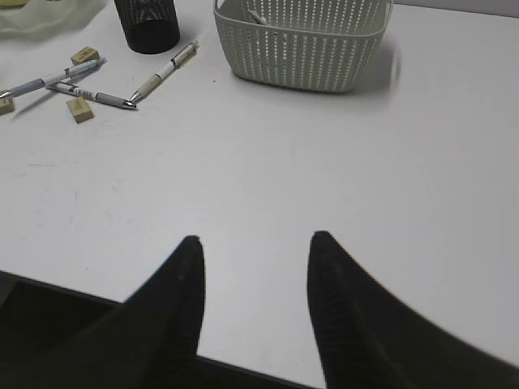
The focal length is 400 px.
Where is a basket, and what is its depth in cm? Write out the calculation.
Location: (312, 44)
Edges: (222, 46), (378, 46)
Size in the image = 378 - 222 = 156 px
Actual size ≈ 18.5 cm
Depth = focal length * actual size / size in the image = 400 * 18.5 / 156 = 47.4 cm
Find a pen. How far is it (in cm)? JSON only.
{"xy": [188, 52], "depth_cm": 56.1}
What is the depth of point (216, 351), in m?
0.319
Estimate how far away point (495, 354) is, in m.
0.310
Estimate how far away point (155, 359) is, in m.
0.066
